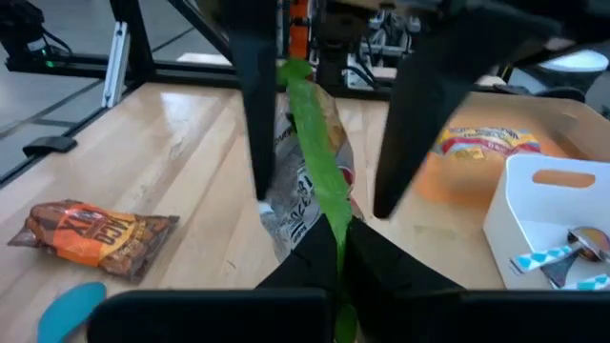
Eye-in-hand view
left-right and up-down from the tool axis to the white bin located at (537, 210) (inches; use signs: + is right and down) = [+9.2, +3.8]
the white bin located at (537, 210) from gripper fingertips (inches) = 12.6
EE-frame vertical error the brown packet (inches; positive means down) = +3.8
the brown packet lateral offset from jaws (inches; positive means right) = -7.5
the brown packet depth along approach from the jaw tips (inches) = 5.5
